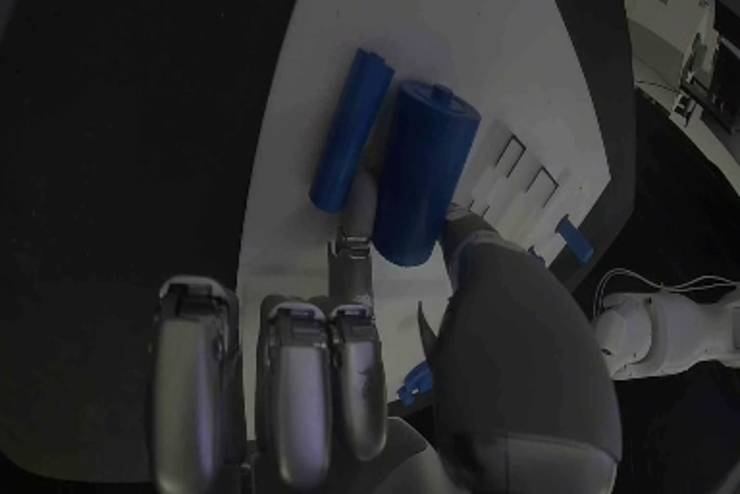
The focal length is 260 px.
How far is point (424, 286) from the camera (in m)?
0.20
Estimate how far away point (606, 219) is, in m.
0.36
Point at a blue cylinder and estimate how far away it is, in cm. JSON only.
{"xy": [432, 132], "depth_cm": 8.5}
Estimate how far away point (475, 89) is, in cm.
11.3
